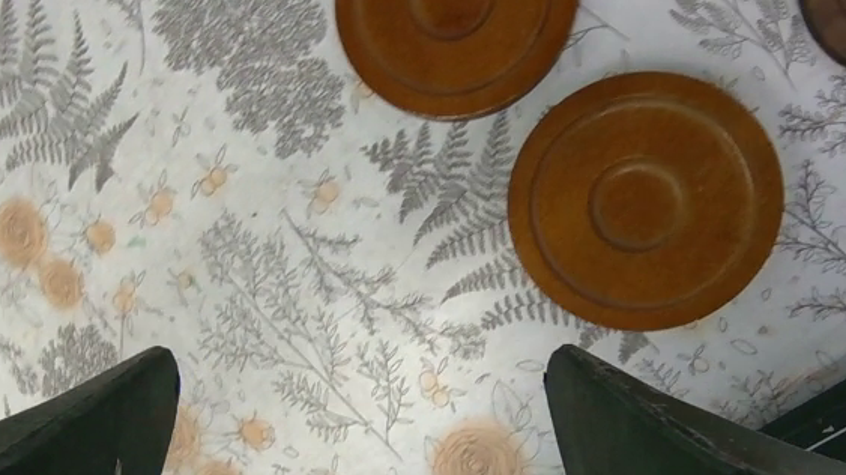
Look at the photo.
### What gripper opening do I need for the coaster seen at (643, 179)?
About 107 mm

### Give the depth of the coaster seen at (643, 179) relative to the camera.
About 276 mm

